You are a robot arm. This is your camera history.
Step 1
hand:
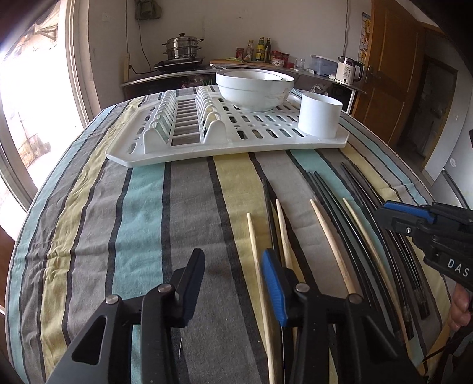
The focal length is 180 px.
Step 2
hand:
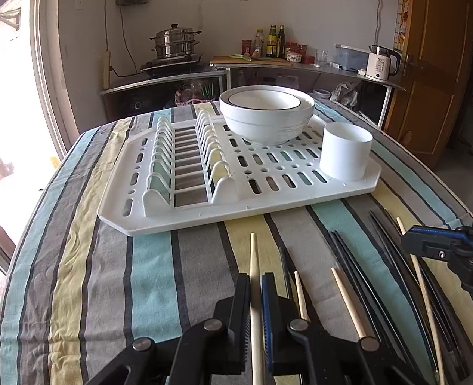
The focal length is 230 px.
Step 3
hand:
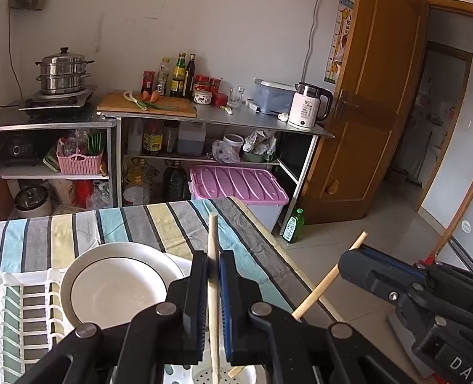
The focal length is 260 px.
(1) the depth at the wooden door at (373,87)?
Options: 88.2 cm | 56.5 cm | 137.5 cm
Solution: 137.5 cm
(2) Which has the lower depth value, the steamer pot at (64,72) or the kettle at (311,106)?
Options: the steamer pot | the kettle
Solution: the steamer pot
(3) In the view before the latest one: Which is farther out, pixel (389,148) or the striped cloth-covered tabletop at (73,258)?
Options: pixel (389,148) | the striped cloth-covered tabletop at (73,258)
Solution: pixel (389,148)
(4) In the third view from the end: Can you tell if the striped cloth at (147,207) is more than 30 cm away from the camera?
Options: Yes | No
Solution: No
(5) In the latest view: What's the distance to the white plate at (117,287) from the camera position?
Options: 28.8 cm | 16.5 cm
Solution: 28.8 cm
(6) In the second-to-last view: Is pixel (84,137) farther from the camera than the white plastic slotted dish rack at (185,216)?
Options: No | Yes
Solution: Yes
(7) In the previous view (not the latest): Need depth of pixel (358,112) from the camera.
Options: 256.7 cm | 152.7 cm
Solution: 152.7 cm
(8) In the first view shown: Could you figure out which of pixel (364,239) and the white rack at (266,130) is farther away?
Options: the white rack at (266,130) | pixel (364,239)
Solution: the white rack at (266,130)
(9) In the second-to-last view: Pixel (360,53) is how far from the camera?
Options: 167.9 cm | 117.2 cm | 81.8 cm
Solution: 117.2 cm
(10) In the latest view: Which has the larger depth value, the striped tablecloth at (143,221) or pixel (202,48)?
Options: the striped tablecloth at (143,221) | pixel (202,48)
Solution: pixel (202,48)
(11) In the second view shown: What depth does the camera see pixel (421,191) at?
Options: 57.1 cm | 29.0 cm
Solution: 29.0 cm
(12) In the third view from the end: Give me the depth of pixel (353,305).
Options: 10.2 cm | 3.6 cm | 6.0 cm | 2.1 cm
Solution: 6.0 cm
